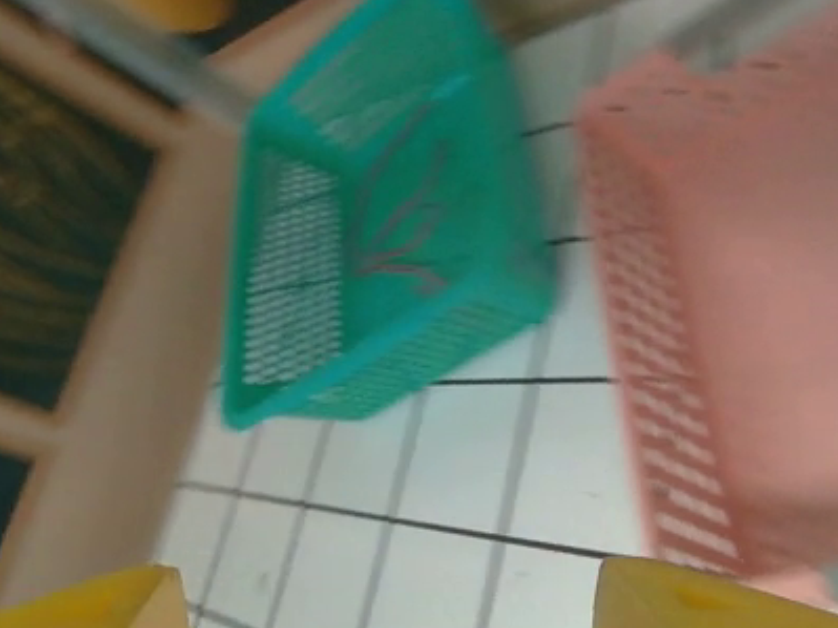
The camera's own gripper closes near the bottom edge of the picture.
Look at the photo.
the pink basket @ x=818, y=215 lateral offset relative to the gripper:
9.0 inches to the right
the pink basket depth value:
16.8 inches
